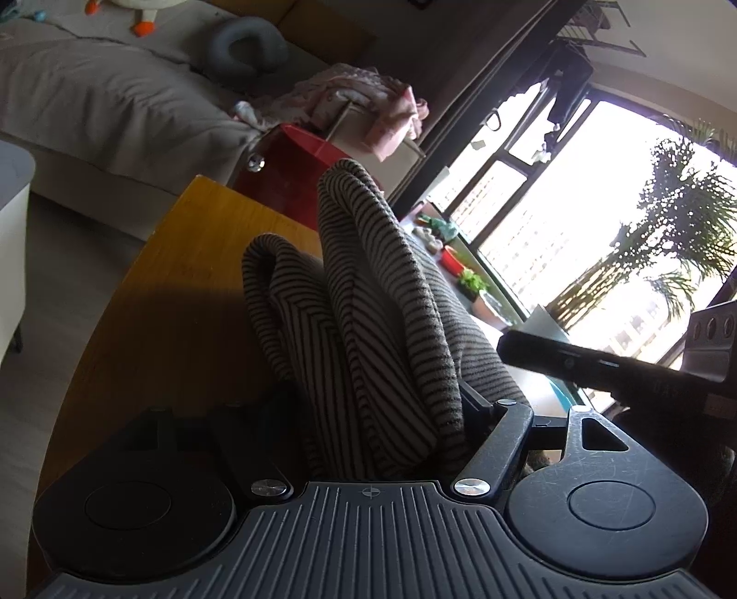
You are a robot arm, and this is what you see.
- Please tell me whether point x=574, y=257 or point x=290, y=81 is farther from the camera.
- Point x=574, y=257 is farther.
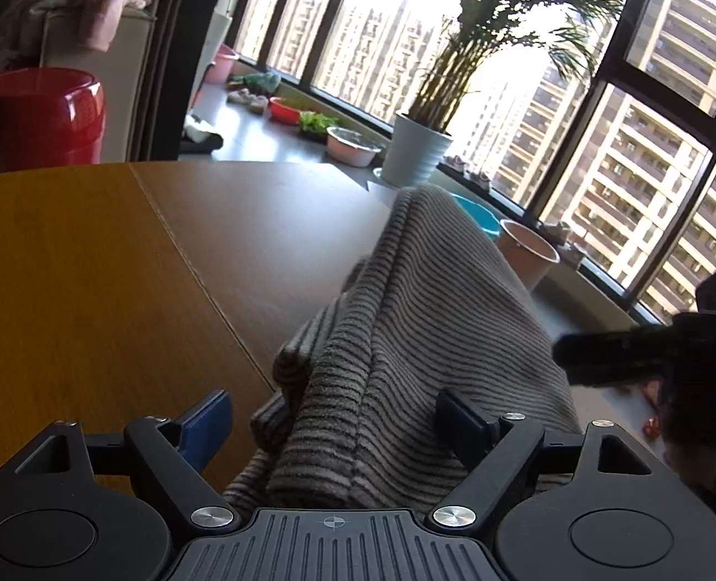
- Please tell me whether point x=395, y=4 or point x=543, y=103 is farther from the camera.
- Point x=395, y=4 is farther.
